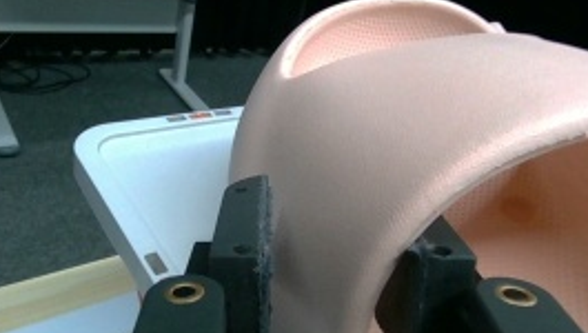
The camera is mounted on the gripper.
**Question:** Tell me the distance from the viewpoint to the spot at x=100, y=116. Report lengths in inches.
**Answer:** approx. 70.2 in

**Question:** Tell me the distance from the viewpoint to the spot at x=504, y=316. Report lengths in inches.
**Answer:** approx. 2.5 in

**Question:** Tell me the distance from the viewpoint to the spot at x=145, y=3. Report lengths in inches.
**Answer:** approx. 73.6 in

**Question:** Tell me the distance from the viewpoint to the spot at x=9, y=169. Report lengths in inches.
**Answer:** approx. 56.0 in

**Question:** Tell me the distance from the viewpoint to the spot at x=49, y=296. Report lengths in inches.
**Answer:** approx. 13.6 in

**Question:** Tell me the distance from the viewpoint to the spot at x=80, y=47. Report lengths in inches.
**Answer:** approx. 82.8 in

